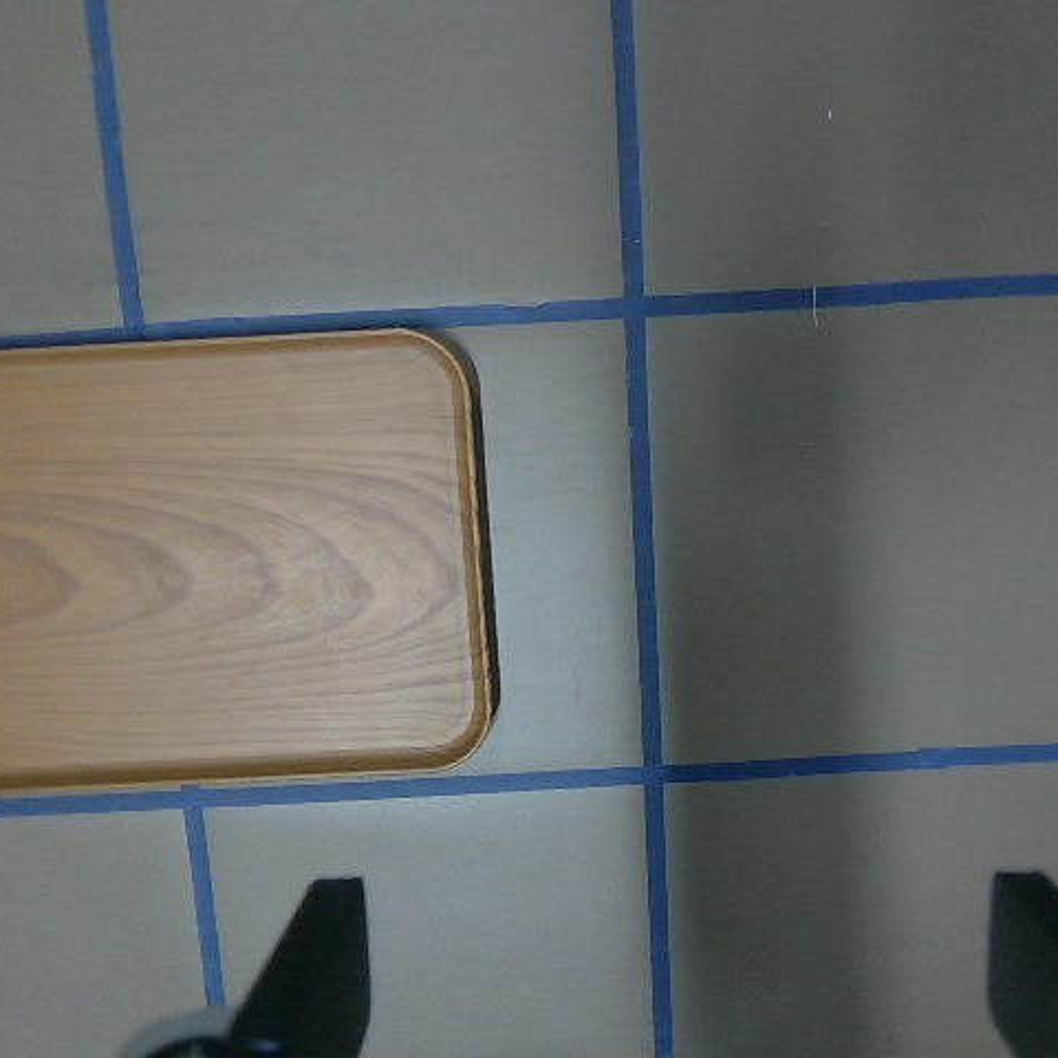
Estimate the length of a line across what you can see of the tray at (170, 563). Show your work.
Physical span: about 22.6 cm
Edges: (170, 344), (194, 782)
Apparent span = sqrt((194 - 170)^2 + (782 - 344)^2) = 439 px
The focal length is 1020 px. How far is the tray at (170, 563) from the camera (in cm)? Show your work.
Depth = focal length * physical span / apparent span = 1020 * 22.6 / 439 = 52.5 cm
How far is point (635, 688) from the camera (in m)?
0.528
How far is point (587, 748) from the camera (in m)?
0.533
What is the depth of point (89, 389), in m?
0.500
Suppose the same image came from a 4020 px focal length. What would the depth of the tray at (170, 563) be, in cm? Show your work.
Depth = focal length * physical span / apparent span = 4020 * 22.6 / 439 = 207.0 cm
